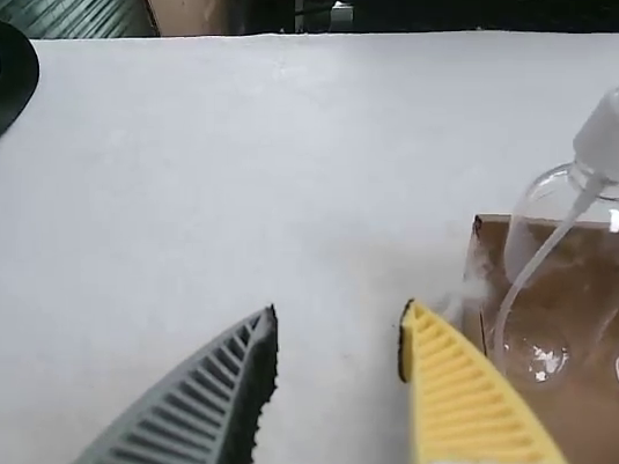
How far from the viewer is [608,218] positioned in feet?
0.51

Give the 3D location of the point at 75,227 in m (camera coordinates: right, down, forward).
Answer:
(-0.144, -0.003, 0.325)

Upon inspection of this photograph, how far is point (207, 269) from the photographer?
0.29 metres

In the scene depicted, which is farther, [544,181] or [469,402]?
[544,181]

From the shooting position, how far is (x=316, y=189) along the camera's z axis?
1.094 ft

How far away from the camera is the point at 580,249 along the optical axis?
0.543ft

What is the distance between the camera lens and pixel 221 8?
1.32 metres

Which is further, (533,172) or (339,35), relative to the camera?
(339,35)

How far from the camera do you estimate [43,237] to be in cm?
32.1

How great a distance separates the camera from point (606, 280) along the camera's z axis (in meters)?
0.17

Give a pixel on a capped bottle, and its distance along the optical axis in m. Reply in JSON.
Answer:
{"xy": [574, 280], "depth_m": 0.177}

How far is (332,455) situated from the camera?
222 mm

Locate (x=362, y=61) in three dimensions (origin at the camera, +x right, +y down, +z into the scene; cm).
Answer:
(4.5, -14.3, 43.5)

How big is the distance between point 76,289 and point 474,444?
10.21 inches

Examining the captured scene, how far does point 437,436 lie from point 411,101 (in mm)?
338

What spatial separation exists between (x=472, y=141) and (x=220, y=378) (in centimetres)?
29.5

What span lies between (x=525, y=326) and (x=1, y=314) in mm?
262

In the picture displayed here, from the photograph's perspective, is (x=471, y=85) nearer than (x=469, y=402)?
No
